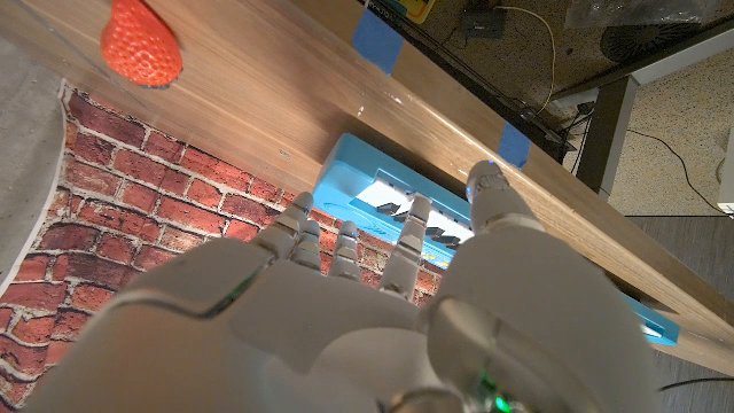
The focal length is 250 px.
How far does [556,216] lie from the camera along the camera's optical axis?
0.187 m

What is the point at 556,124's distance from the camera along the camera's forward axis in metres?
1.371

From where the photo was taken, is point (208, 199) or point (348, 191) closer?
point (348, 191)

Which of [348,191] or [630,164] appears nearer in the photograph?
[348,191]

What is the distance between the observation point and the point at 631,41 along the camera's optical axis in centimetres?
90.7

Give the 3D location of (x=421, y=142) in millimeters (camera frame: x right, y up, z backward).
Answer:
(33, 44, -168)

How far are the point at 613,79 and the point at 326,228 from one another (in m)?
1.250

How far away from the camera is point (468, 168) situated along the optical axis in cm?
17.3

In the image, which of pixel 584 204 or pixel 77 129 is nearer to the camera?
pixel 584 204

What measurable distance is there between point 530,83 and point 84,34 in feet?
4.850

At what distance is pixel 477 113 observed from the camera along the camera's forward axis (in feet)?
0.473

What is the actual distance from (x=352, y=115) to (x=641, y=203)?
7.609 feet

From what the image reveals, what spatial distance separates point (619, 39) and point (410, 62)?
1.282 m

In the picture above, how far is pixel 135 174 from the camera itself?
2.271 ft

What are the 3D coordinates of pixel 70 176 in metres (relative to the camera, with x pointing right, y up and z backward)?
(-0.687, 0.083, -0.581)

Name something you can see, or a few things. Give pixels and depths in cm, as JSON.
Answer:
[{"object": "blue piano", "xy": [379, 182], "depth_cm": 18.5}, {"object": "strawberry", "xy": [141, 46], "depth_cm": 15.0}]

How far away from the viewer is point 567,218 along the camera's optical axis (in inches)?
7.24

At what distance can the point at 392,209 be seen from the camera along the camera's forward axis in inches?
8.97
